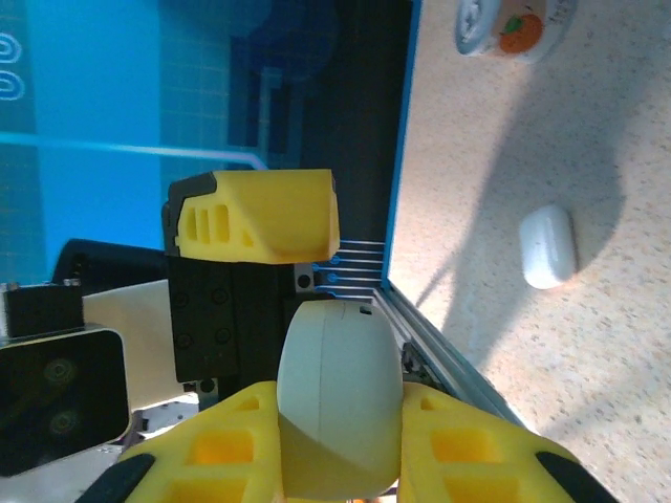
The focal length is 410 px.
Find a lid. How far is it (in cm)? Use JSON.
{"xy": [472, 18], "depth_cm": 33.6}
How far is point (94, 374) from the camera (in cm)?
14.1
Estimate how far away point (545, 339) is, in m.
0.318
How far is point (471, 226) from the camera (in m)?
0.445
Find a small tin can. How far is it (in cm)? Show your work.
Position in the image: (520, 30)
Edge pixels: (455, 31), (564, 31)
Apparent span = 564 − 455 = 109 px
Real span ≈ 8.7 cm
Distance from the camera = focal length × real span ÷ apparent span = 410 × 8.7 ÷ 109 = 32.7 cm
